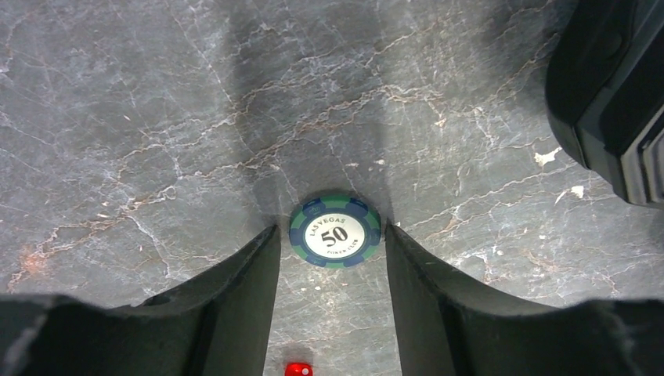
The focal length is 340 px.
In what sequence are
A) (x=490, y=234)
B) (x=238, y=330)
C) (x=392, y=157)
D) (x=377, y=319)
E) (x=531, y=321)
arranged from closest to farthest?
1. (x=531, y=321)
2. (x=238, y=330)
3. (x=392, y=157)
4. (x=490, y=234)
5. (x=377, y=319)

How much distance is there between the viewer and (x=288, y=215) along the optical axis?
14.5cm

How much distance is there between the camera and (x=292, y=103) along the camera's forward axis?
11.7cm

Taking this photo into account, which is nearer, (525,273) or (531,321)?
(531,321)

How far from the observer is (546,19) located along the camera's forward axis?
10.3 centimetres

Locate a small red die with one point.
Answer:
(297, 369)

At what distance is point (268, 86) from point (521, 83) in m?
0.086

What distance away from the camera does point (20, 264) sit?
15.9 centimetres

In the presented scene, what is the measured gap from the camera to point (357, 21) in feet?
0.337

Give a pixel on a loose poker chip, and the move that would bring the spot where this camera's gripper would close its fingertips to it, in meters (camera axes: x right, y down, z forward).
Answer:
(335, 231), offset (0.001, 0.000, -0.003)

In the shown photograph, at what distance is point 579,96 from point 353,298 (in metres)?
0.132

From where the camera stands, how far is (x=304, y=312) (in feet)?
0.600

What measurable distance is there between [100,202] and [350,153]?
106 mm

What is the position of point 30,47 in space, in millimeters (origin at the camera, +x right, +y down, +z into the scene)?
(-96, -44, 106)

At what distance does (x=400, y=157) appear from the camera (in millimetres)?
130

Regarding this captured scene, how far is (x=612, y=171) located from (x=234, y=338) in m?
0.096

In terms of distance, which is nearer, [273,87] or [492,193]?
[273,87]

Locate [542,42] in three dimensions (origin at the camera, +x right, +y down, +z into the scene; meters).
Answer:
(0.065, -0.047, 0.107)

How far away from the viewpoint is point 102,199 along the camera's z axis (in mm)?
139
